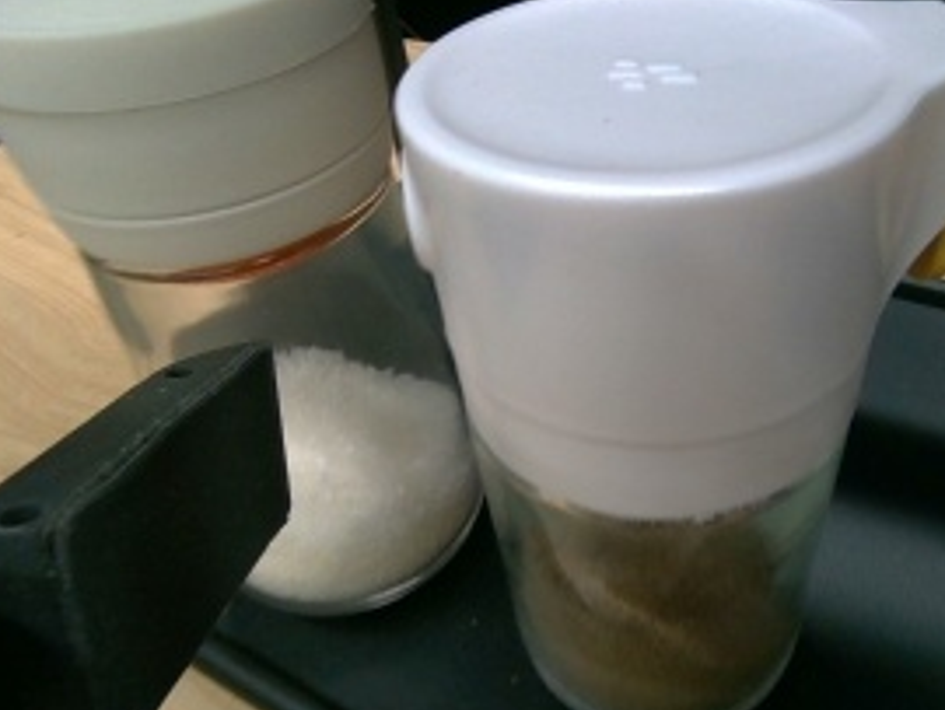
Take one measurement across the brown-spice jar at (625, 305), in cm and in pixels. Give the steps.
Physical size ≈ 6.0 cm
Edge pixels: (407, 216), (854, 399)
Apparent size = sqrt((854 - 407)^2 + (399 - 216)^2) = 483 px
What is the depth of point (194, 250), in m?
0.108
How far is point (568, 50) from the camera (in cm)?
9.4
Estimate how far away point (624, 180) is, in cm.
7.0
